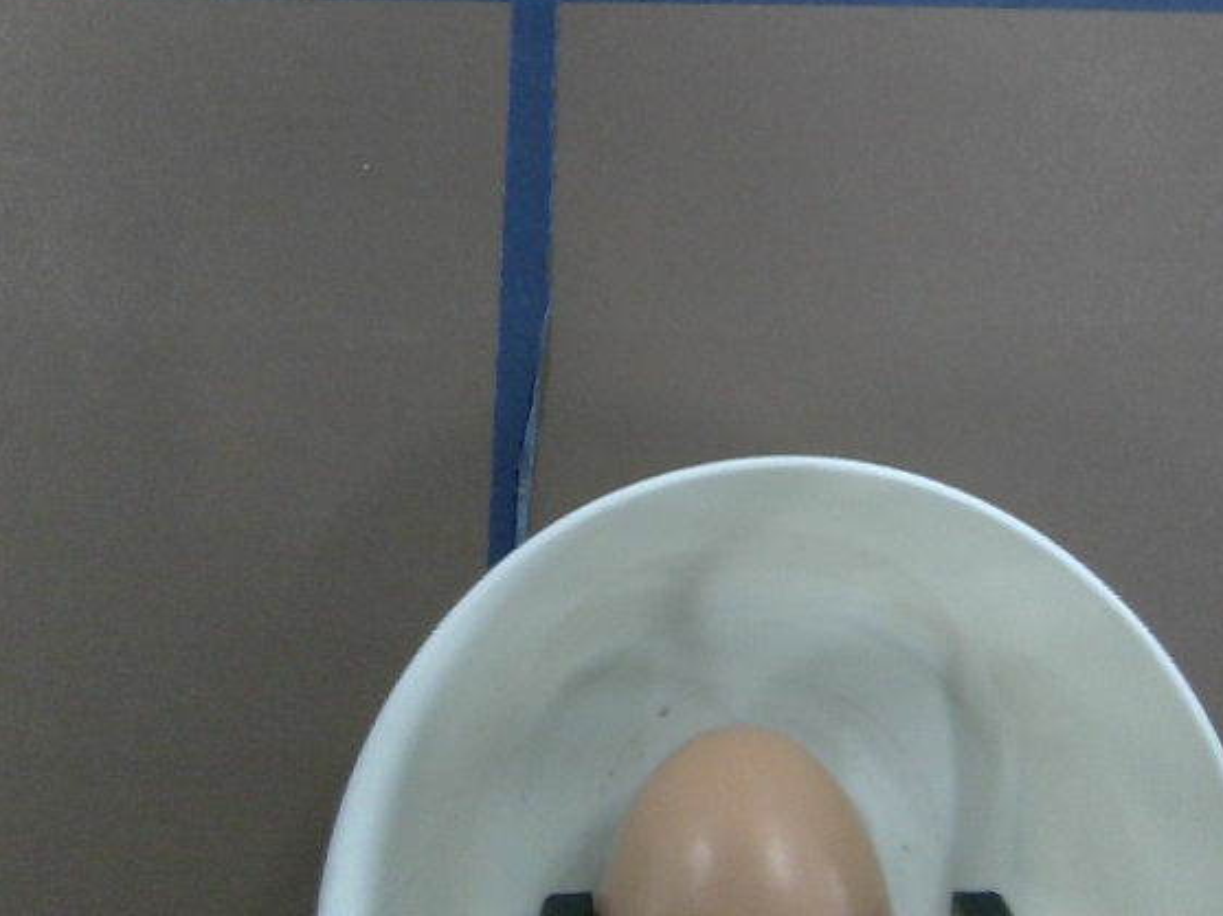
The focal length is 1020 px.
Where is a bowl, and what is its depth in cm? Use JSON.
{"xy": [506, 741], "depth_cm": 15.9}
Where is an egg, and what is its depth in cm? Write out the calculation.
Position in the image: (745, 833)
Opposite edges: (626, 821), (864, 821)
Size in the image = 864 - 626 = 238 px
Physical size ≈ 3.6 cm
Distance from the camera = focal length × physical size / size in the image = 1020 × 3.6 / 238 = 15.4 cm
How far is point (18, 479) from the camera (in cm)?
18.2
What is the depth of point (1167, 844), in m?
0.14
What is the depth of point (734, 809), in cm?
14.9
